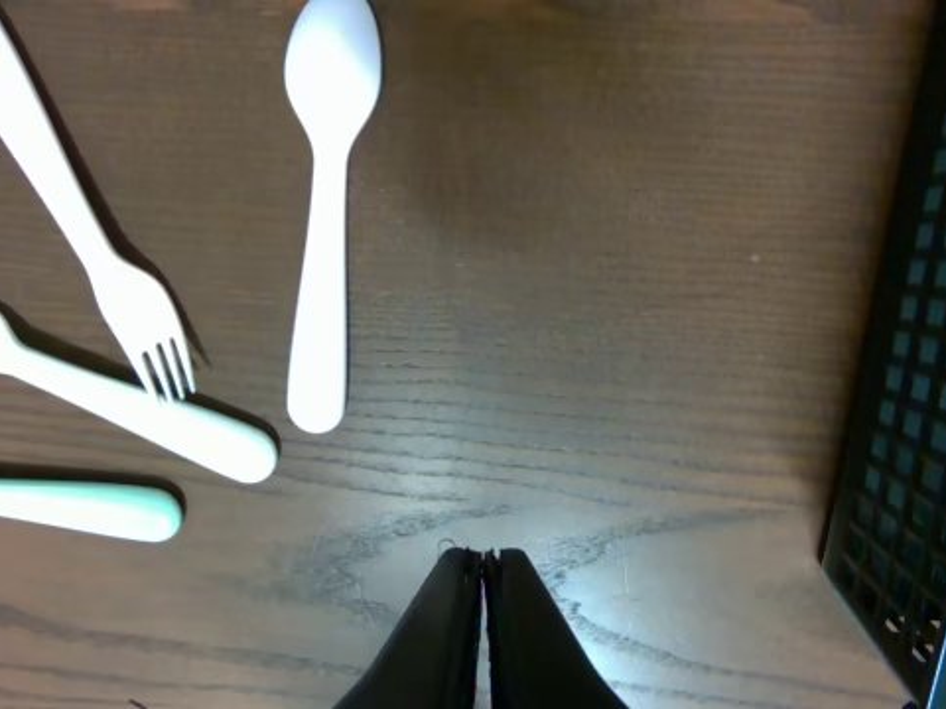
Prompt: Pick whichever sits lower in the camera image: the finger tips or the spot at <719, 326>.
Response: the finger tips

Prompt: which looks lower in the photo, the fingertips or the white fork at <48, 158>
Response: the fingertips

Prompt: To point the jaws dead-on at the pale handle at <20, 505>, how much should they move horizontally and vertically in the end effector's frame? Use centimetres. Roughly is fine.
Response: left 18; down 9

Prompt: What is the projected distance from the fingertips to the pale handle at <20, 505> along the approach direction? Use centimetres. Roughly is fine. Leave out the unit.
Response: 13

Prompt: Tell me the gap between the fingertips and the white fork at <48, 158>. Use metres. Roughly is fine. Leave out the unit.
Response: 0.23

